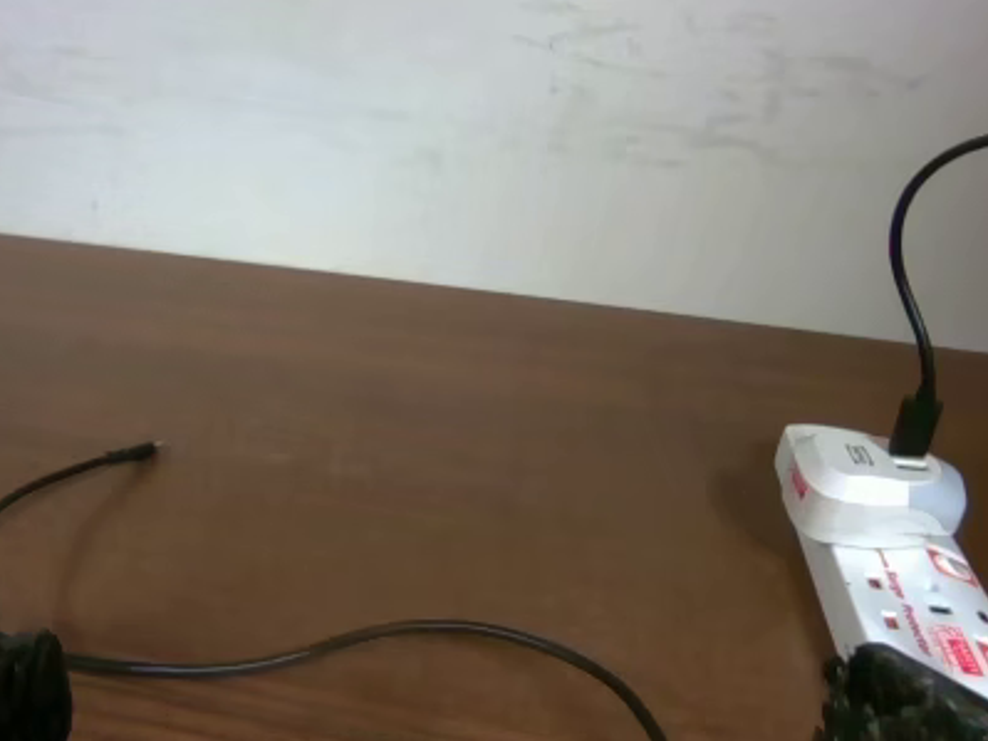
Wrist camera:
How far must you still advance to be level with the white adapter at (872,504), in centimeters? 21.5 centimetres
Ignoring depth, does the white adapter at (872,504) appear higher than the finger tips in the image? yes
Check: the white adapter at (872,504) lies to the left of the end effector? no
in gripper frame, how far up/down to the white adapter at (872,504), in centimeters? down: 11.6 centimetres
